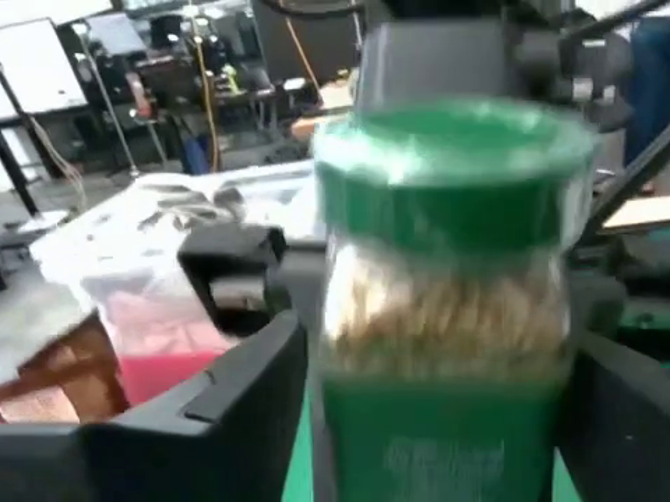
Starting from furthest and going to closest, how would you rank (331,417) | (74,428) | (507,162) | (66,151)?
(66,151), (331,417), (507,162), (74,428)

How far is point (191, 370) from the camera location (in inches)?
16.94

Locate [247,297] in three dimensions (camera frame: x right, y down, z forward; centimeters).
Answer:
(-2.9, 1.6, 15.4)

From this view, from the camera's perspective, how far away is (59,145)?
5.065 metres

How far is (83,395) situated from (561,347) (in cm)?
37.4

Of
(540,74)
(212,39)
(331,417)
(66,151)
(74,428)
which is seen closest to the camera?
(74,428)

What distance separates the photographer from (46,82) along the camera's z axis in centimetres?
470.9

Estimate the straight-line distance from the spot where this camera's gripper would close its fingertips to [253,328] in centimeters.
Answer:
7.6

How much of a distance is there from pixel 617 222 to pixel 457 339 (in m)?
0.678

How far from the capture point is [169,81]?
463.4 cm

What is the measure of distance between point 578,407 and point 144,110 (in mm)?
5228

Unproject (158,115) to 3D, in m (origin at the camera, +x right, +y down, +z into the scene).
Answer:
(-1.762, -1.367, 4.714)

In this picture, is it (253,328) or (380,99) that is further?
(253,328)

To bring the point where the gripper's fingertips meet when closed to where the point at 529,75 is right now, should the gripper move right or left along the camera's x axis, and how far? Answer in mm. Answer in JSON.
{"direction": "right", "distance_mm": 32}

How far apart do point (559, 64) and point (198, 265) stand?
0.403ft

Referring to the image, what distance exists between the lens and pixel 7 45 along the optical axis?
177.83 inches

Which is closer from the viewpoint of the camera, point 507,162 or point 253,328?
point 507,162

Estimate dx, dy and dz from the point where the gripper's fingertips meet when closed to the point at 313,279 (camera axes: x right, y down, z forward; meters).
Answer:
(-0.026, -0.011, 0.031)

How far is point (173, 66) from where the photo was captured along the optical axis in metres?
4.571

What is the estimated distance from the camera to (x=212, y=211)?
0.499m

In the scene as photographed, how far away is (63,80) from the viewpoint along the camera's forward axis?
15.439 ft

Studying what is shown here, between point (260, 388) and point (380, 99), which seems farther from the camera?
point (380, 99)

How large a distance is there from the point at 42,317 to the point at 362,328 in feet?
11.959

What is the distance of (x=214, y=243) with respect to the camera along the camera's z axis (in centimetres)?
15.4

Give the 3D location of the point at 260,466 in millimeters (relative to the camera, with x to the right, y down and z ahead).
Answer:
(-12, 35, 74)

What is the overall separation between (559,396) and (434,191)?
4.4cm

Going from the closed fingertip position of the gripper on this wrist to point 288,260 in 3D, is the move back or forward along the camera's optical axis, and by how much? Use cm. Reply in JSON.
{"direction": "forward", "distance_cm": 4.0}
